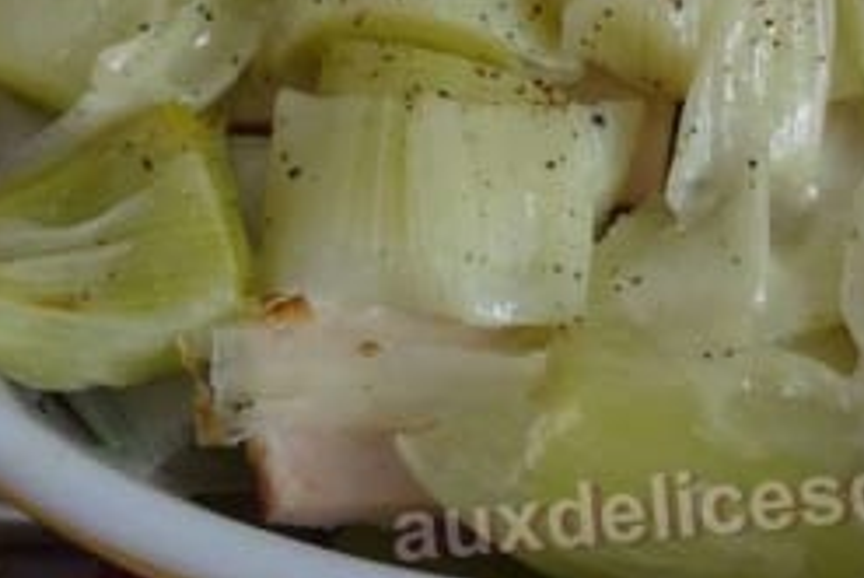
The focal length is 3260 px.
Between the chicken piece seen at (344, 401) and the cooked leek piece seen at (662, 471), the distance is 1 in.
